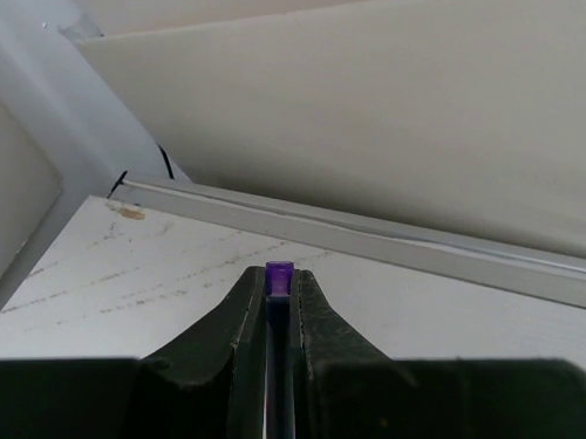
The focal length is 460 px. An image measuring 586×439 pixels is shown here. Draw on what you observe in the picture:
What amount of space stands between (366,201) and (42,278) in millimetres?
286

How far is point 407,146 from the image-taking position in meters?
0.312

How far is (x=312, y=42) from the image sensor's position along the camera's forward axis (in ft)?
0.901

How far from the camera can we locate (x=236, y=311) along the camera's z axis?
10.3cm

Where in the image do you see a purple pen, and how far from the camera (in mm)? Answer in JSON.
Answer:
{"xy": [280, 275], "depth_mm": 137}

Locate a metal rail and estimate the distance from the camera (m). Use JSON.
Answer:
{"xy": [413, 247], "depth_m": 0.360}

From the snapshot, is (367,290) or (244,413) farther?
(367,290)

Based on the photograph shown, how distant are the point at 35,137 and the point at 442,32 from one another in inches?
16.95

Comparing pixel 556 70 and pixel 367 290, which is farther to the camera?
pixel 367 290

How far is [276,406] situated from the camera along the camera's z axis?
123 millimetres

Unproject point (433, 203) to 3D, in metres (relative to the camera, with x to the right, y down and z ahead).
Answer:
(0.108, -0.013, 0.353)

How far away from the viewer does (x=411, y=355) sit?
0.298m

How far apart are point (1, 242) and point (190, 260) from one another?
0.748 ft

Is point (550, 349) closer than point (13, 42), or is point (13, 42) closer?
point (550, 349)

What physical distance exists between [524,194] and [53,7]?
0.409 metres

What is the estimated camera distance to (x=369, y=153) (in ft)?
1.104

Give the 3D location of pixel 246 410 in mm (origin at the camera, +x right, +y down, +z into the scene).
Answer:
(-8, 35, 83)

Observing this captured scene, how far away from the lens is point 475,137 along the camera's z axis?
0.278m

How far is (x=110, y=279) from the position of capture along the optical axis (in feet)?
1.249
